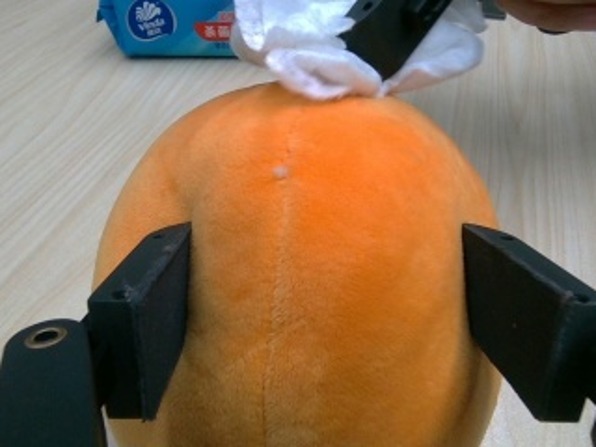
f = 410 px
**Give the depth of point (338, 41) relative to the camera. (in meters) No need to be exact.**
Looks like 0.11 m.

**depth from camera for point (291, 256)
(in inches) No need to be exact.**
Around 3 in.

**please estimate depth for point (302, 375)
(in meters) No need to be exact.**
Estimated at 0.07 m.

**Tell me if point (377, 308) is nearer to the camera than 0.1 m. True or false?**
true

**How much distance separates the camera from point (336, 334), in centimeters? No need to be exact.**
Estimated at 7 cm.

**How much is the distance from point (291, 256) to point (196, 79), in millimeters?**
~257 mm

